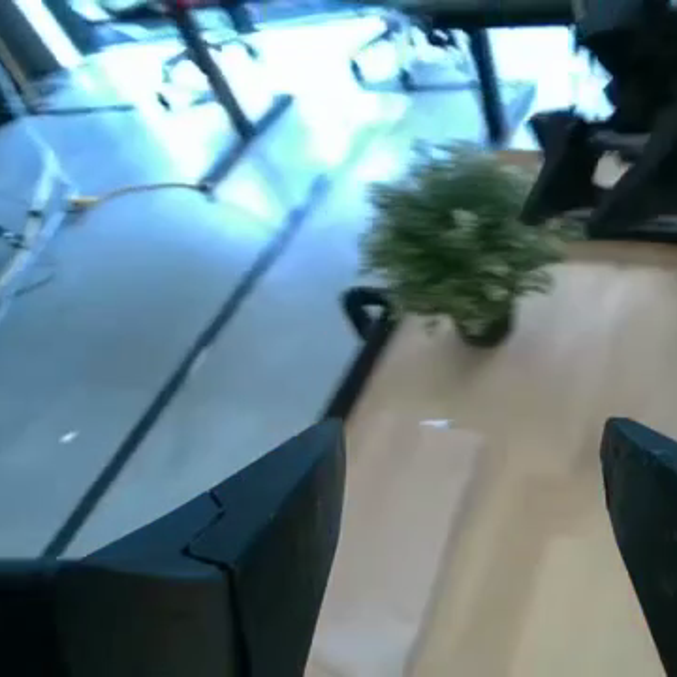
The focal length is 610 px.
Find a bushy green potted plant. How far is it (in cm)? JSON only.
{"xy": [457, 237], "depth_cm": 51.2}
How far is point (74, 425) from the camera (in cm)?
198.2
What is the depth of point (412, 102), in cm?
276.2
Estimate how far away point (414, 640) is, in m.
0.48
